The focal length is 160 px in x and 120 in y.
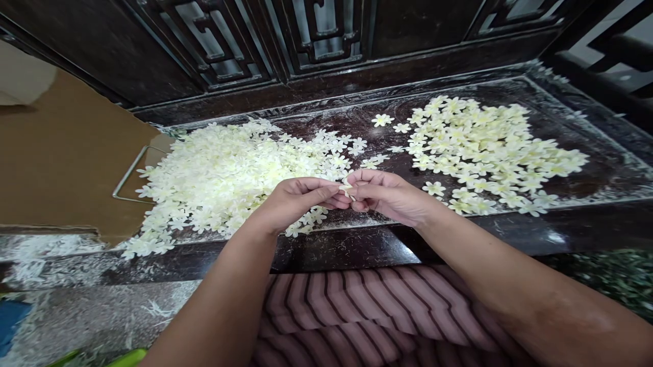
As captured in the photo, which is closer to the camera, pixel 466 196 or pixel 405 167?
pixel 466 196

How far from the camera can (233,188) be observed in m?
0.271

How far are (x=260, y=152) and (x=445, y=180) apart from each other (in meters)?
0.346

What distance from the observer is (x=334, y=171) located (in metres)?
0.299

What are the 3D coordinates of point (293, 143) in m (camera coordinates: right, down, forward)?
(-0.062, -0.122, 0.358)

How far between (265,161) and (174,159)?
20.6 cm

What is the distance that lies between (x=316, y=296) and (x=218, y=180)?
10.80 inches

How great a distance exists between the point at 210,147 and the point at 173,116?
24.4 cm

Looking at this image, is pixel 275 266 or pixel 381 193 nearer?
pixel 381 193

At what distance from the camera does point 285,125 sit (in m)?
0.396

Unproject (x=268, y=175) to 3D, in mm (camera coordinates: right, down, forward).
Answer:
(-91, -21, 279)

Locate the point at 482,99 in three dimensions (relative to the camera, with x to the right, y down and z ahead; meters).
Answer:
(0.338, -0.237, 0.336)

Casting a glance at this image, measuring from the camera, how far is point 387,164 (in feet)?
1.004

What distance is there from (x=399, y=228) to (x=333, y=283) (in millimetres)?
138

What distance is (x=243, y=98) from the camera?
0.397 metres

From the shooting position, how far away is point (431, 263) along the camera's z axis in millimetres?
221

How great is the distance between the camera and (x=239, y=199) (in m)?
0.265

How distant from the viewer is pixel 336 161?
31.4 centimetres

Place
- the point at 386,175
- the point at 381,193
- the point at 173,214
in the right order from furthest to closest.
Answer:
the point at 173,214
the point at 386,175
the point at 381,193

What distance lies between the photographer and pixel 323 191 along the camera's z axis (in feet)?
0.571

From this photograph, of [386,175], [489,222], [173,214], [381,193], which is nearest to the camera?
[381,193]

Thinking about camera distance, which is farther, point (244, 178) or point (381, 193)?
point (244, 178)

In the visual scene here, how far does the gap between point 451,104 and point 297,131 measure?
0.331 m
